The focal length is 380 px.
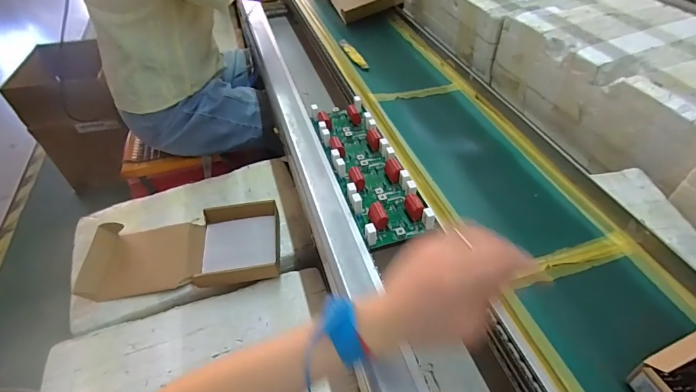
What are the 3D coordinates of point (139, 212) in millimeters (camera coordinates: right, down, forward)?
(-470, 36, 856)

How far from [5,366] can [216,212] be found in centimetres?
129.0

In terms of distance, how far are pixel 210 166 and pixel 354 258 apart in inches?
29.22

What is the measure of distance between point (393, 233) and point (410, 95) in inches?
12.49

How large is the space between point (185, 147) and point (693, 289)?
101.0 centimetres

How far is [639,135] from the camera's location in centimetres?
58.3

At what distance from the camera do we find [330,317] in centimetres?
30.0

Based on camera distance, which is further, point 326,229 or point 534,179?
point 534,179

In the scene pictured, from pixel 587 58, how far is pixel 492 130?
217 mm

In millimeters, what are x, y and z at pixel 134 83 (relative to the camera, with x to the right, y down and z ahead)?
(-503, -264, 893)

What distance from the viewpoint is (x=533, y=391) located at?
345mm

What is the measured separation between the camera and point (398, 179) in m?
0.52

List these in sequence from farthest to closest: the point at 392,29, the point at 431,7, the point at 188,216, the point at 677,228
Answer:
1. the point at 431,7
2. the point at 392,29
3. the point at 188,216
4. the point at 677,228

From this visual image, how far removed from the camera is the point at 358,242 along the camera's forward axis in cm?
44.8

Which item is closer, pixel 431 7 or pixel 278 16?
pixel 431 7

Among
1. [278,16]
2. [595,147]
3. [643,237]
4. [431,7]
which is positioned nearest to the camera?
[643,237]

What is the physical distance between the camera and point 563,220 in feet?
1.53

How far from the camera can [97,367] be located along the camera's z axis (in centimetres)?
59.0

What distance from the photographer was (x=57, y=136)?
4.971 feet

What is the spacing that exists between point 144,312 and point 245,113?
51.5 centimetres

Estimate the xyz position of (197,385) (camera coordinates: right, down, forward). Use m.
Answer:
(-0.117, 0.147, 0.295)

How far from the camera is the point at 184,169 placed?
3.581 ft

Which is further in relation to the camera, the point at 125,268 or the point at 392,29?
the point at 392,29
